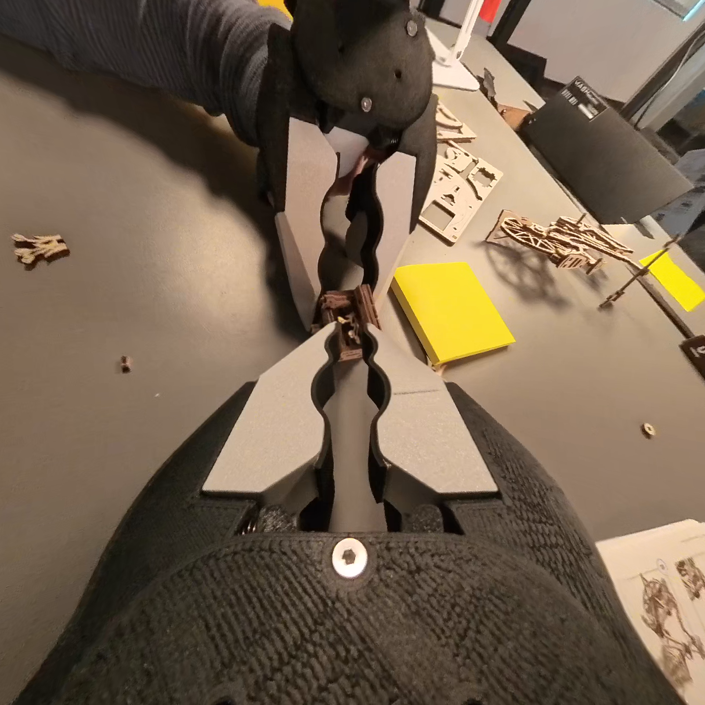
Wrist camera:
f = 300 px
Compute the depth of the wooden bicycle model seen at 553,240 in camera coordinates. 10.7 in
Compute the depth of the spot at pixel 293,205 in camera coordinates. 5.7 in
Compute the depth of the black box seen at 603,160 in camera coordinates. 17.2 in
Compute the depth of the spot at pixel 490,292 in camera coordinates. 9.8 in
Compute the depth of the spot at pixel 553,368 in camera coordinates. 9.1 in
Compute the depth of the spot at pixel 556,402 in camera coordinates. 8.5 in
